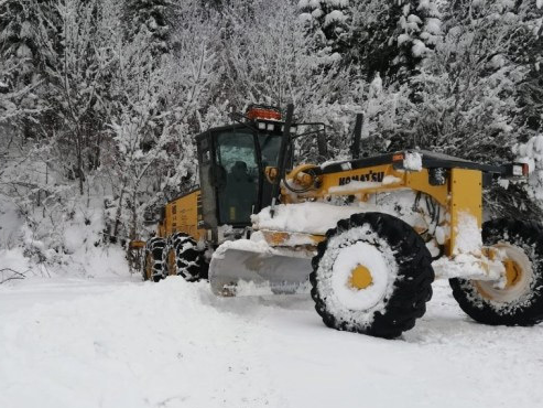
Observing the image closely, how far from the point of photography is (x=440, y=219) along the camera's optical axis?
16.0 ft

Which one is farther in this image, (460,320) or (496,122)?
(496,122)

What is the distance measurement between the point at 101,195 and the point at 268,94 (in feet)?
21.2

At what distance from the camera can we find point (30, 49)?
18.7 m

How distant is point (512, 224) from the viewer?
5.34 m

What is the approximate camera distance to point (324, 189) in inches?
227

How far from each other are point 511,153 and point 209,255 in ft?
37.8

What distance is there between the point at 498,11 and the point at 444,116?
10.8 feet

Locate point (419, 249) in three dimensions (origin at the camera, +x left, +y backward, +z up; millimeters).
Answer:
(-1126, -4248, -350)

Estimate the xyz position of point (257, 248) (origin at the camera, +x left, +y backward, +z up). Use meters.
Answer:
(0.15, -5.77, -0.47)

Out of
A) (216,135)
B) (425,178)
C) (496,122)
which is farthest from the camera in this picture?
(496,122)

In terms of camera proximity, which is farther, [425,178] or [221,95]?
[221,95]

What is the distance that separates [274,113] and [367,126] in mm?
9764

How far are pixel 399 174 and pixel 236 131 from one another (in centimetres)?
307

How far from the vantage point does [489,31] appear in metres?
15.9

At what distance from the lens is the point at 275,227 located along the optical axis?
5.93 metres

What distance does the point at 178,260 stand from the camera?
771 cm

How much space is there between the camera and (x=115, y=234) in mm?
16146

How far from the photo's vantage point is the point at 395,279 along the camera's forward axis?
13.9 feet

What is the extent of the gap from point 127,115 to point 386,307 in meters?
12.1

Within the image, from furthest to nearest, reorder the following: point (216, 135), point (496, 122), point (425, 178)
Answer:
point (496, 122) > point (216, 135) > point (425, 178)

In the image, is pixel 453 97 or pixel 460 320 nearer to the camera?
pixel 460 320

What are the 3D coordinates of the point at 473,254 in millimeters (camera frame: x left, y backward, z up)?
(-1714, -4759, -427)
